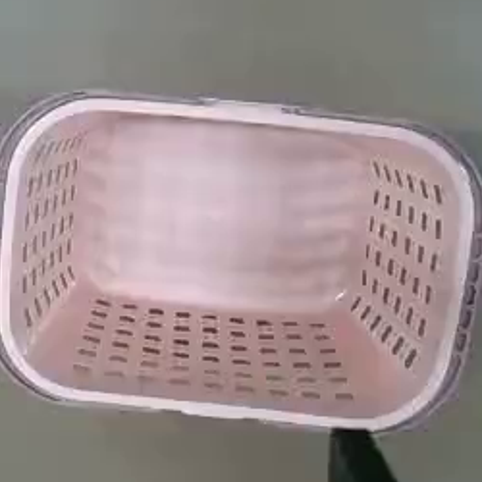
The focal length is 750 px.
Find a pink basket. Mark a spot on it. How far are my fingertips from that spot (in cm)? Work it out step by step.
Where the fingertips would meet: pixel (114, 438), depth: about 15.6 cm
Pink basket: pixel (272, 263), depth: about 62.7 cm
Forward = object depth - fingertip depth = 62.7 - 15.6 = 47.1 cm
Right of the fingertips: about 10.8 cm
Down from the fingertips: about 0.6 cm
Straight-line distance = sqrt(forward^2 + right^2 + down^2) = sqrt(47.1^2 + 10.8^2 + 0.6^2) = 48.3 cm
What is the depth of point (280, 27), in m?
0.60
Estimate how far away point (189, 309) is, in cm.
62.5
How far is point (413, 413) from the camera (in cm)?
46.4
